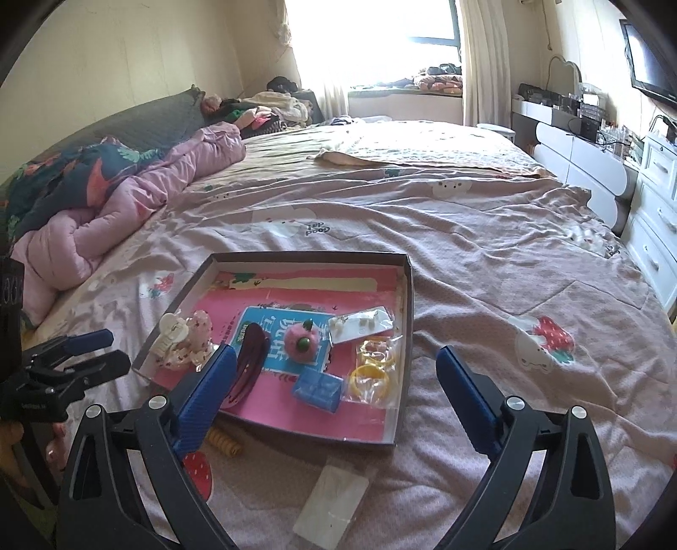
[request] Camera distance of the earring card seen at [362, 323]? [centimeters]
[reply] It's roughly 26.5 centimeters from the lens.
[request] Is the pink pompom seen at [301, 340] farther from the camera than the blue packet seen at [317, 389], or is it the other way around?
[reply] The farther one is the pink pompom.
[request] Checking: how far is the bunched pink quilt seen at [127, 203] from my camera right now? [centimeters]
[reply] Its depth is about 62.2 centimeters.
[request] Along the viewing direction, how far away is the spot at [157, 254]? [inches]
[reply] Approximately 18.7 inches.
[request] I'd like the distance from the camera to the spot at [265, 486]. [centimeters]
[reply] The spot at [265, 486] sits about 16.1 centimeters away.
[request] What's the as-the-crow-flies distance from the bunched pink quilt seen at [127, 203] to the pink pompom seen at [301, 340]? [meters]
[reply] Looks like 0.812 meters.
